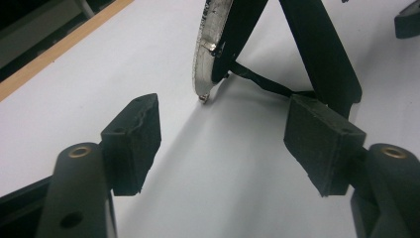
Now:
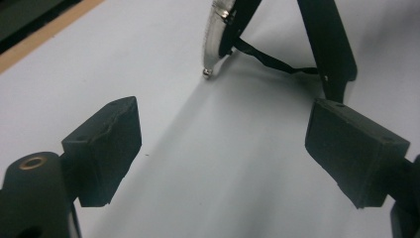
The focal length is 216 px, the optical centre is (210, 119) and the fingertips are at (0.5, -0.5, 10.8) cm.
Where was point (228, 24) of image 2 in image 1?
[216, 57]
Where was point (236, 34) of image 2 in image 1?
[231, 58]
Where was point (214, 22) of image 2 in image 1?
[202, 54]
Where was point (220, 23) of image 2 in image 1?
[208, 56]
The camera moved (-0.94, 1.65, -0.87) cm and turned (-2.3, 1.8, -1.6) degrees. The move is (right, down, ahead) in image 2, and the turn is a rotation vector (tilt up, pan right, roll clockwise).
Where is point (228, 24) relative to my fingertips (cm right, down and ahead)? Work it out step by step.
In image 1: (216, 57)
Lens distortion: small
Corrected for the turn = (216, 57) rotated by (2.3, -1.8, 1.6) degrees = (211, 48)
Disparity in y = 48 - 24 = 24 px
Pixels from centre = 48 - 119 = -71 px
Depth = (focal length * move down - pixels from centre * move ahead) / disparity = (216 * 1.65 - (-71) * (-0.87)) / 24 = (356.4 - 61.77) / 24 = 294.63 / 24 = 12.3 cm
Right of the camera = (x - centre x) * depth / focal length = (228 - 210) * 12.3 / 216 = 1.0 cm
Down from the camera = (y - centre y) * depth / focal length = (24 - 119) * 12.3 / 216 = -5.4 cm
Offset = (right, down, depth) - fingertips = (1.0, -5.4, 12.3) - (0.5, -0.5, 10.8) = (0.5, -4.9, 1.5) cm
Between the fingers? no
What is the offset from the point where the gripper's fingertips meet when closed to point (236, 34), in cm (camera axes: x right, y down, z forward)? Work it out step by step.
In image 1: (231, 58)
Lens distortion: small
Corrected for the turn = (231, 58) rotated by (2.3, -1.8, 1.6) degrees = (226, 49)
Disparity in y = 49 - 34 = 15 px
Pixels from centre = 49 - 119 = -70 px
Depth = (focal length * move down - pixels from centre * move ahead) / disparity = (216 * 1.65 - (-70) * (-0.87)) / 15 = (356.4 - 60.9) / 15 = 295.5 / 15 = 19.7 cm
Right of the camera = (x - centre x) * depth / focal length = (236 - 210) * 19.7 / 216 = 2.4 cm
Down from the camera = (y - centre y) * depth / focal length = (34 - 119) * 19.7 / 216 = -7.8 cm
Offset = (right, down, depth) - fingertips = (2.4, -7.8, 19.7) - (0.5, -0.5, 10.8) = (1.9, -7.3, 8.9) cm
Between the fingers? no
